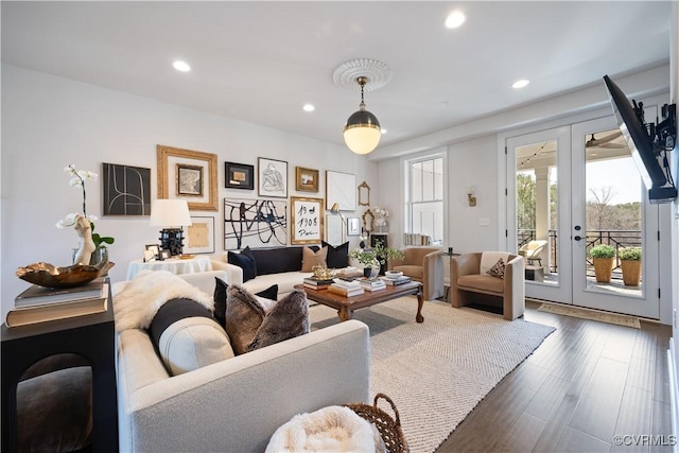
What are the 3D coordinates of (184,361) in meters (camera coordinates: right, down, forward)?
(-0.52, 0.45, 0.91)

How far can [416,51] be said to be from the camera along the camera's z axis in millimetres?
2457

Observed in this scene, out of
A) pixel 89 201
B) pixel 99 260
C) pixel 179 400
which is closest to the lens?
pixel 179 400

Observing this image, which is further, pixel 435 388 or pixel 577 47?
pixel 577 47

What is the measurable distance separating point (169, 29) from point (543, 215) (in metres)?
4.76

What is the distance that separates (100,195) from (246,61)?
218 centimetres

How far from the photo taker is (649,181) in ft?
5.21

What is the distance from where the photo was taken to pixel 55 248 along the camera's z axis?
278cm

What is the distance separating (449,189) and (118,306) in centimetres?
481

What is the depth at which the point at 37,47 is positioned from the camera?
235cm

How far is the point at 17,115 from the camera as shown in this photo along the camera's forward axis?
2.62 meters

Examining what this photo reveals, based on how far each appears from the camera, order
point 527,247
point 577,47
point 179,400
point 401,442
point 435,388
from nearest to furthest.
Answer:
point 179,400
point 401,442
point 435,388
point 577,47
point 527,247

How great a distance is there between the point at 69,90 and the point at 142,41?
1325 millimetres

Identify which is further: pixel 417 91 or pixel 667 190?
pixel 417 91

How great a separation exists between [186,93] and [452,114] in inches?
138

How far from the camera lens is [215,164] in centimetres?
381

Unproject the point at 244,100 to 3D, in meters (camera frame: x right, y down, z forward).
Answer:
(-1.18, -1.56, 3.39)

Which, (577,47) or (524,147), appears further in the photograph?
(524,147)

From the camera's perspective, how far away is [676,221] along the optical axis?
5.77ft

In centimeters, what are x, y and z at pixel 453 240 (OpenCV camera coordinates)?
(202, 24, 484)

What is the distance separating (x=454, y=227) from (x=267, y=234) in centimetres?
320

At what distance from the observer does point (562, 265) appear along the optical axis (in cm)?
367

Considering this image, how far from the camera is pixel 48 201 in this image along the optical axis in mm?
2740
